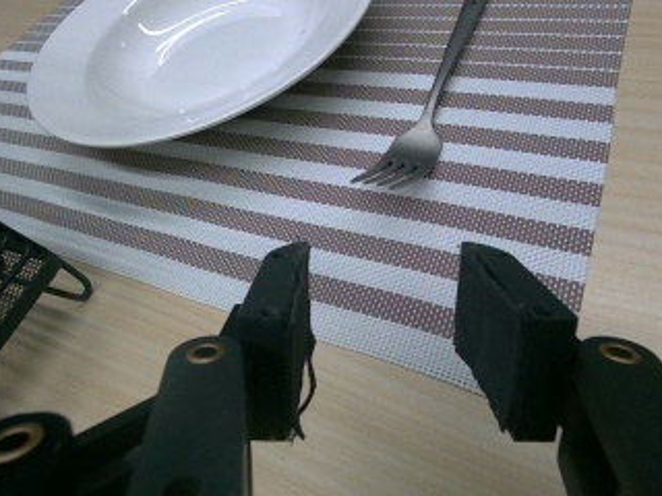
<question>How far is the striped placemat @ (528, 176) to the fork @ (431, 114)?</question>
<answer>56 millimeters</answer>
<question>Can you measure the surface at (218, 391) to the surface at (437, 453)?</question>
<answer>99 millimeters</answer>
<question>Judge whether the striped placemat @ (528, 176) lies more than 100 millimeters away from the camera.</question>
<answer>yes</answer>
